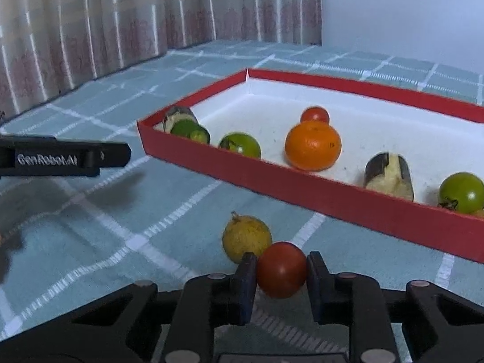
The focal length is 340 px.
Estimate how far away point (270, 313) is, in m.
0.162
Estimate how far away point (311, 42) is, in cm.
138.2
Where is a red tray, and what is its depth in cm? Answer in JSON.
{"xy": [444, 136], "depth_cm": 31.1}
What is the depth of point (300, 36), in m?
1.372
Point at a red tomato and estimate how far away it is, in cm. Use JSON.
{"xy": [283, 262], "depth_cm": 12.4}
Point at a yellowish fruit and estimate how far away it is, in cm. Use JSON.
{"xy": [246, 233], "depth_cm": 18.3}
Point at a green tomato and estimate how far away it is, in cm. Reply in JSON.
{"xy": [461, 192], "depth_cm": 19.5}
